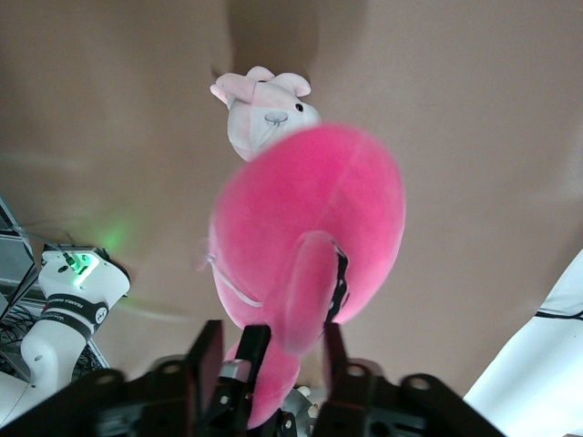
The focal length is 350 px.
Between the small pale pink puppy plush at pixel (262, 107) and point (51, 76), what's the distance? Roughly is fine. roughly 37 cm
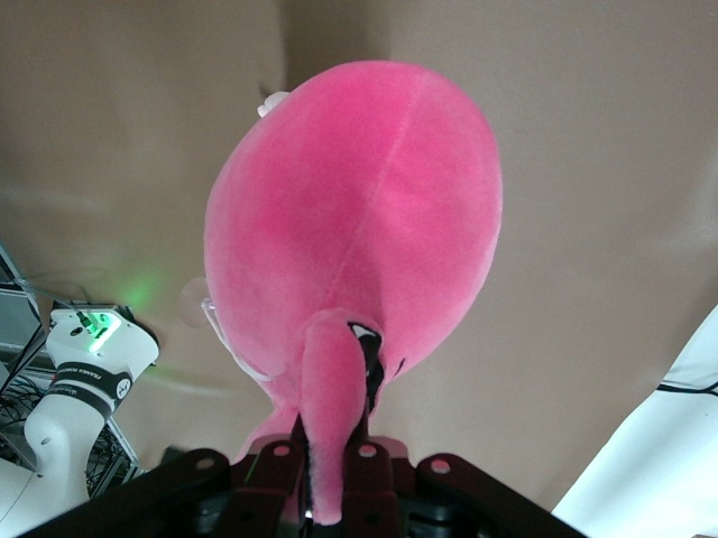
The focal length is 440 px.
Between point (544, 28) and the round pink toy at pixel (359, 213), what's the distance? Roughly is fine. roughly 38 cm
